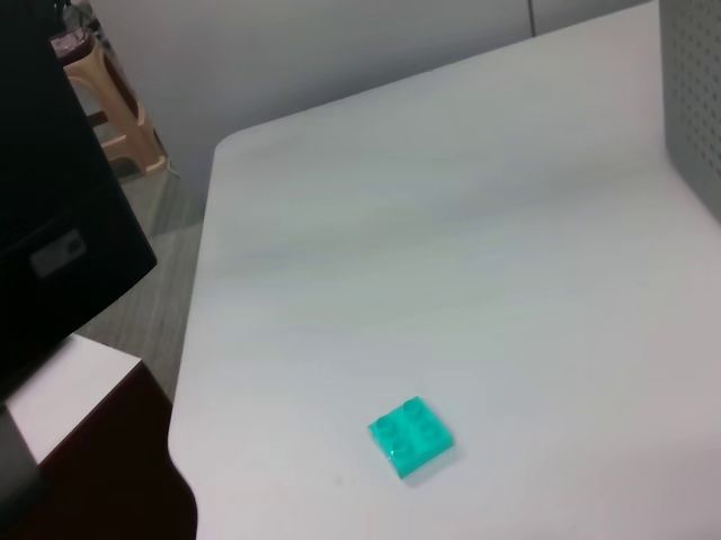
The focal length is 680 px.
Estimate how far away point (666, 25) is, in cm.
38.0
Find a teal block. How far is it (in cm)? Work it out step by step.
Location: (411, 438)
Edges: (385, 452), (438, 418)
Span in pixels = √((438 - 385)² + (452 - 418)²) = 63 px
True span ≈ 3.1 cm
Depth = focal length × true span / span in pixels = 680 × 3.1 / 63 = 33.5 cm
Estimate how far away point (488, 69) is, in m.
0.622
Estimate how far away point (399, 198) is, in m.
0.507
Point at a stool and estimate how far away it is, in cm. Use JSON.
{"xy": [106, 97], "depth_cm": 230.7}
